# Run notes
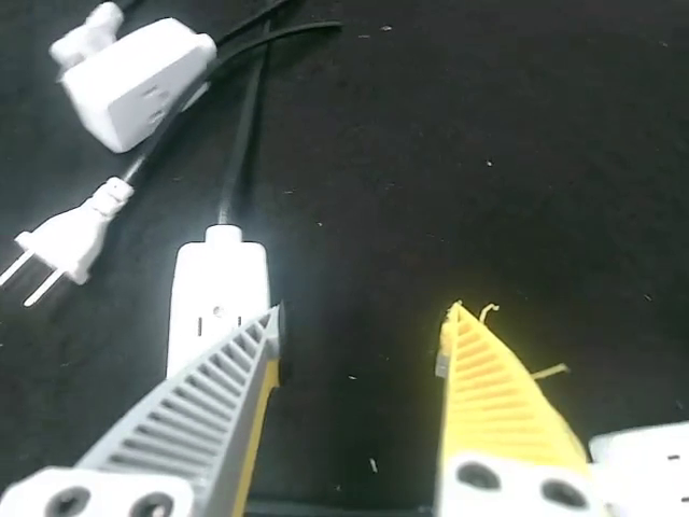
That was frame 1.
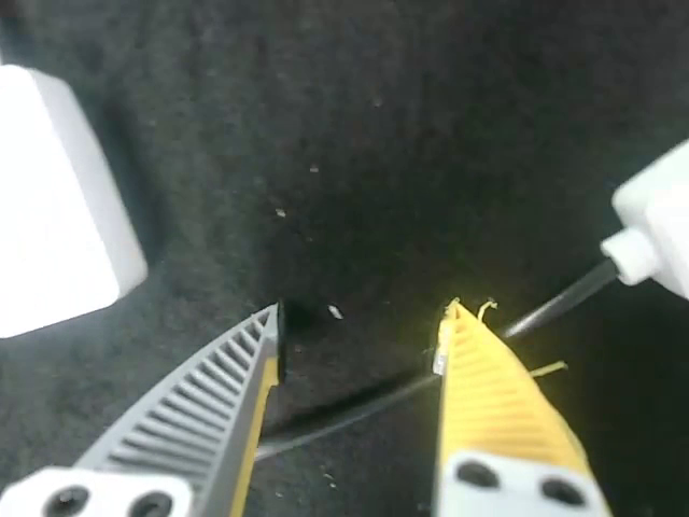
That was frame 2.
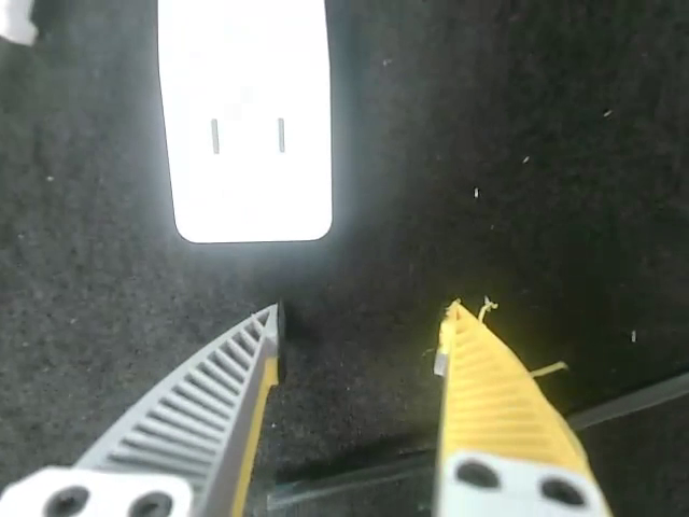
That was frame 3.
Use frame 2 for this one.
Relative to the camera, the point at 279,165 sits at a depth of 12.0 cm.
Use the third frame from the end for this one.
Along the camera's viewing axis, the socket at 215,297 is 16.3 cm out.
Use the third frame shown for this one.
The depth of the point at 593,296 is 12.6 cm.
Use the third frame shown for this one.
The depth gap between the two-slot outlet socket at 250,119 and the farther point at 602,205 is 2.2 cm.
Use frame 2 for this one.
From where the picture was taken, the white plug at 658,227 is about 10.3 cm away.
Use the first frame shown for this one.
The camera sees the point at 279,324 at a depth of 11.9 cm.
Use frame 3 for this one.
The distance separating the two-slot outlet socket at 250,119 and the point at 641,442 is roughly 13.5 cm.
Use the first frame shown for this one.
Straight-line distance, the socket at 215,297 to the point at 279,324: 5.2 cm.
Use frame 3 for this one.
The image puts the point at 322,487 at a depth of 13.7 cm.
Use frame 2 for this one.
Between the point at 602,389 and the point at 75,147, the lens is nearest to the point at 75,147.
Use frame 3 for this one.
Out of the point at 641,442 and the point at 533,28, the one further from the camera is the point at 641,442.
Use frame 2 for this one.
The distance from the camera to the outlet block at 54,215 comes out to 10.5 cm.
